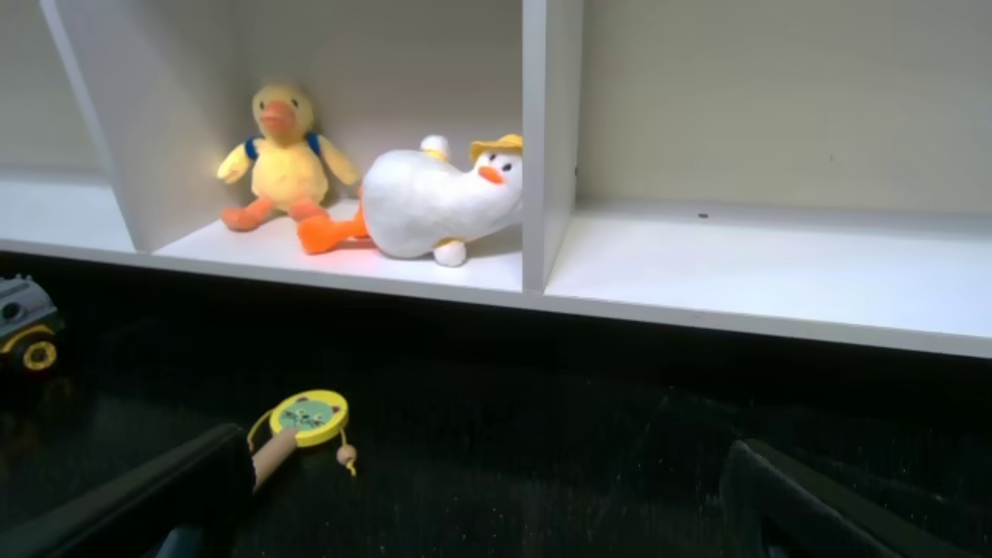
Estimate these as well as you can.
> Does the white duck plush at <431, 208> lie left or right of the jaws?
left
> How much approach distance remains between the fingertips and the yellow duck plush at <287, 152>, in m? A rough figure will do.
0.37
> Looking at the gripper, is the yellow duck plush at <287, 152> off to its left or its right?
left
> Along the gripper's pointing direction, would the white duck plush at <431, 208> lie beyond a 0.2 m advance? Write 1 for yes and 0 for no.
1
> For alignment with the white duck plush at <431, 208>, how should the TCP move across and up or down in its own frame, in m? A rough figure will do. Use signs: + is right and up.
[-0.05, -0.04]
